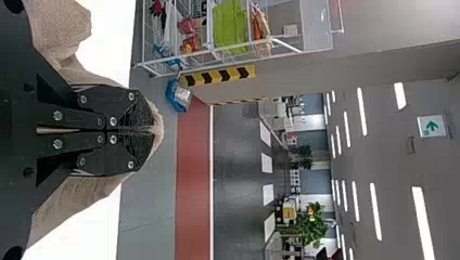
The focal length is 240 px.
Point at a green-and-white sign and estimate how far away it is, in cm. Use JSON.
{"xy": [432, 127], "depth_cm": 249.9}
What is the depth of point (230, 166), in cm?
395.1
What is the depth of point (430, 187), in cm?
299.1
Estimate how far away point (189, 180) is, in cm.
253.7
